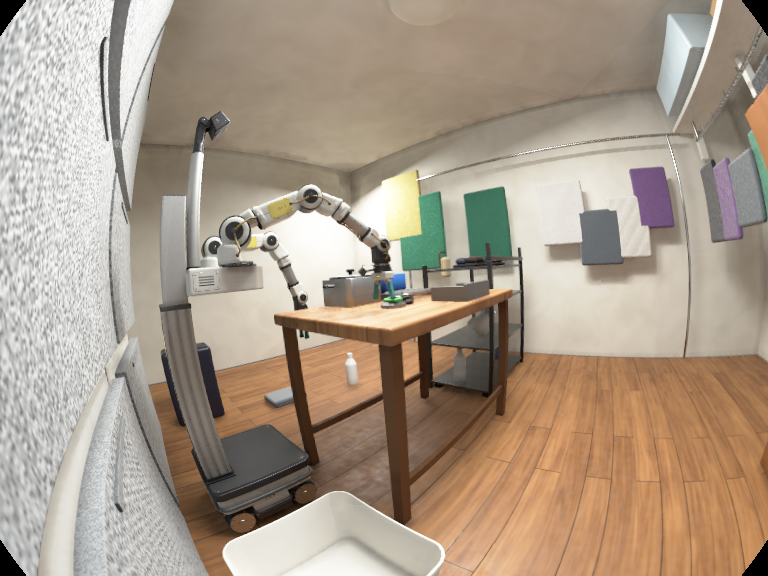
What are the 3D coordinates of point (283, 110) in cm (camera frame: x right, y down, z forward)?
(-99.4, -175.5, 222.1)

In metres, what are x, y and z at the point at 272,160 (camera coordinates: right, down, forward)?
(-1.497, -1.712, 3.240)

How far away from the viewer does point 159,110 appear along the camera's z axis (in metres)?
1.570

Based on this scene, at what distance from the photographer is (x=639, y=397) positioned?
1.213m

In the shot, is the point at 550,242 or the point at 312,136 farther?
the point at 312,136

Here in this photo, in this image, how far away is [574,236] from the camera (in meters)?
2.064

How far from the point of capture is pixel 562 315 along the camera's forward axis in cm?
236.5

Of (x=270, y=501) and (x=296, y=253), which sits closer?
(x=270, y=501)

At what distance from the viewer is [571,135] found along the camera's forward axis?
2043 millimetres

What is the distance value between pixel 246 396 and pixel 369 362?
1347mm

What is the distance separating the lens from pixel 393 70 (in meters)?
1.811

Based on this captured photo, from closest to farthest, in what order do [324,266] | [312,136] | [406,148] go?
[312,136]
[406,148]
[324,266]

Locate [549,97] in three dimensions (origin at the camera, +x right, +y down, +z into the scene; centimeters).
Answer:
(169.2, -194.7, 199.7)

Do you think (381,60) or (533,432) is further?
(381,60)

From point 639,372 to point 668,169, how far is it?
1881 mm

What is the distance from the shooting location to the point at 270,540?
0.527m

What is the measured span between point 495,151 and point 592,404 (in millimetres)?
2631

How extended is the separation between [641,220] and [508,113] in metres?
1.809

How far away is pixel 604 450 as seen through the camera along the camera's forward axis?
2.969ft

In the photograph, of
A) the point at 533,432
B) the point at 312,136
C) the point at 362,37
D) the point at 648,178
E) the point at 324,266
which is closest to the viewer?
the point at 533,432

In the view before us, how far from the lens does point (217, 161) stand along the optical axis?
8.786 feet

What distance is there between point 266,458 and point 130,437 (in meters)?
0.596

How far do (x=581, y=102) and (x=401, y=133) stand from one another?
2.150m
